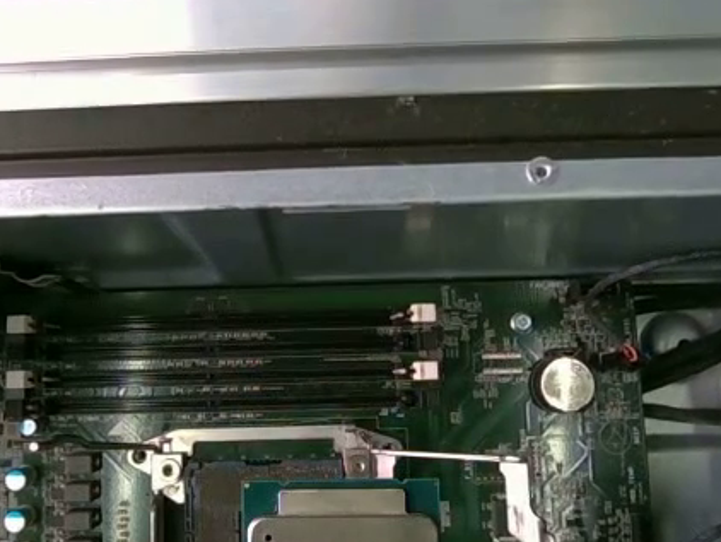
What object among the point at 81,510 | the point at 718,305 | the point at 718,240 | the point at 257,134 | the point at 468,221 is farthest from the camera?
the point at 718,305

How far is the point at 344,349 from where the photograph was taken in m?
0.255

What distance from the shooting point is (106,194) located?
0.111m

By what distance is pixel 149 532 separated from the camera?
241mm

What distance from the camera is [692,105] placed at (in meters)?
0.119

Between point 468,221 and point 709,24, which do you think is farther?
point 709,24

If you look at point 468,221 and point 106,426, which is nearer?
point 468,221

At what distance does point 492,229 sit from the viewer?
0.594 feet

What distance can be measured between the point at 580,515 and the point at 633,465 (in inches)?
1.07

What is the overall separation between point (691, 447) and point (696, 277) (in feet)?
0.218

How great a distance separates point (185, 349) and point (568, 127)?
177mm

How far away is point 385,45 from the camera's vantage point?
304 mm

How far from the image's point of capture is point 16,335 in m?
0.235

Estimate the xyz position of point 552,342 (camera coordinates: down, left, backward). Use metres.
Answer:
(0.027, -0.072, -0.264)

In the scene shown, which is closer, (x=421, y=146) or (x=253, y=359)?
(x=421, y=146)

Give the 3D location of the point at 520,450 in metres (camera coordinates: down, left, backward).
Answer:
(0.067, -0.059, -0.256)

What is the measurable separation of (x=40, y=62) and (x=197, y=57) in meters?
0.071

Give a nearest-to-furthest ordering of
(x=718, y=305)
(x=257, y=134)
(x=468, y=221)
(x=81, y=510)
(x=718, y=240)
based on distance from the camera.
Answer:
(x=257, y=134) → (x=468, y=221) → (x=718, y=240) → (x=81, y=510) → (x=718, y=305)

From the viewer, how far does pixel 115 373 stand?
249mm

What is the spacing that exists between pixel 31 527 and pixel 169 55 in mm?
205

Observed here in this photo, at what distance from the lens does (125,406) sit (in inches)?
9.75

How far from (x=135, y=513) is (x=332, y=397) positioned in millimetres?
85

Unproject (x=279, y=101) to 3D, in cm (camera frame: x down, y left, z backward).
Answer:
(-2.8, 1.4, -11.4)
